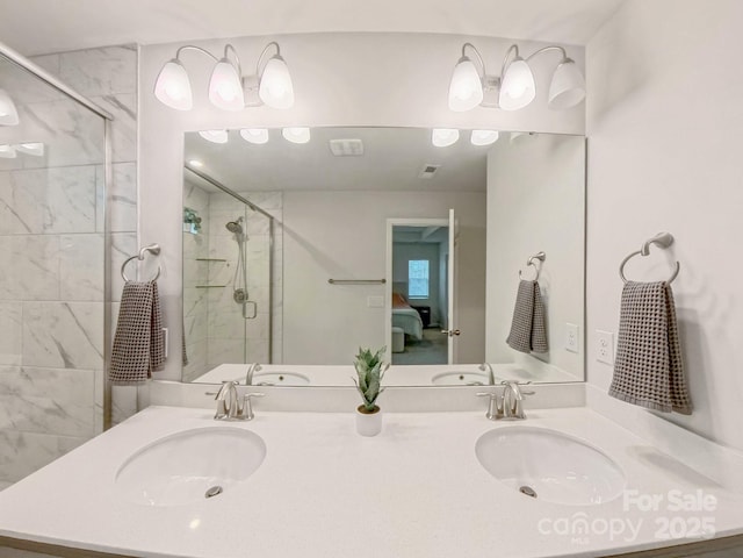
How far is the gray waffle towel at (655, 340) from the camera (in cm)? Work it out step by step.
Edge pixels: (652, 282), (652, 410)
True size ~ 35.6 cm
Size in the image = 410 - 282 = 128 px
Focal length ~ 300 px
Distance from the camera = focal length * true size / size in the image = 300 * 35.6 / 128 = 83.4 cm
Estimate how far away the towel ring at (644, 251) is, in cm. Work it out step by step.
Edge pixels: (618, 267), (680, 266)
True size ~ 18.2 cm
Size in the image = sqrt((680 - 618)**2 + (267 - 266)**2) = 62 px
Distance from the camera = focal length * true size / size in the image = 300 * 18.2 / 62 = 88.1 cm
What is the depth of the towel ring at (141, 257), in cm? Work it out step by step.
Edge pixels: (120, 268), (161, 268)
True size ~ 16.4 cm
Size in the image = 161 - 120 = 41 px
Distance from the camera = focal length * true size / size in the image = 300 * 16.4 / 41 = 120.0 cm
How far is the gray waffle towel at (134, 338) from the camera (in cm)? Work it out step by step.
Edge pixels: (136, 281), (136, 382)
True size ~ 37.8 cm
Size in the image = 382 - 281 = 101 px
Distance from the camera = focal length * true size / size in the image = 300 * 37.8 / 101 = 112.3 cm
